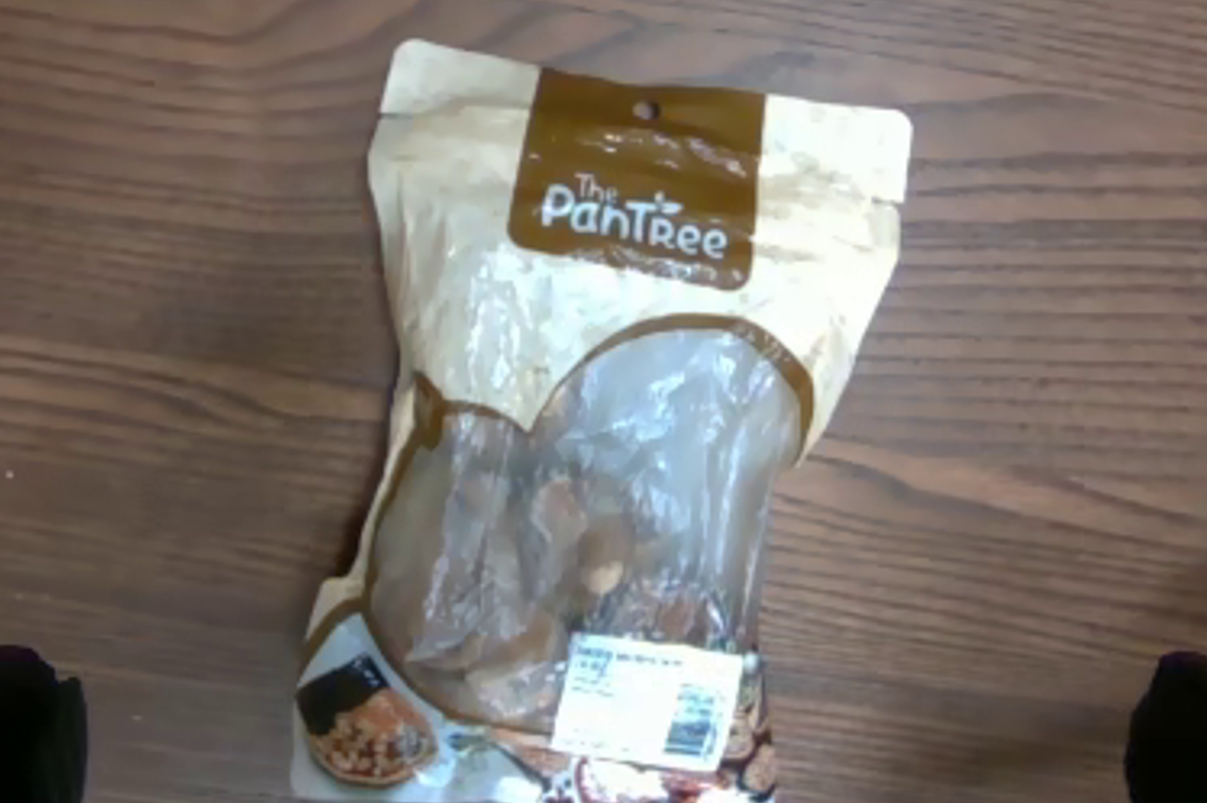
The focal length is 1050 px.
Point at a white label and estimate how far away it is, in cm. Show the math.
Location: (653, 704)
Endpoints: (564, 690), (733, 716)
Span in the image = sqrt((733 - 564)**2 + (716 - 690)**2) = 171 px
Physical span ~ 4.9 cm
Distance from the camera = focal length * physical span / span in the image = 1050 * 4.9 / 171 = 30.1 cm
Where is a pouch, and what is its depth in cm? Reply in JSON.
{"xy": [585, 517], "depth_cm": 29.7}
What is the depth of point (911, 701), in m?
0.34
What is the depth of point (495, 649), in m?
0.29
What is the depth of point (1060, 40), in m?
0.34
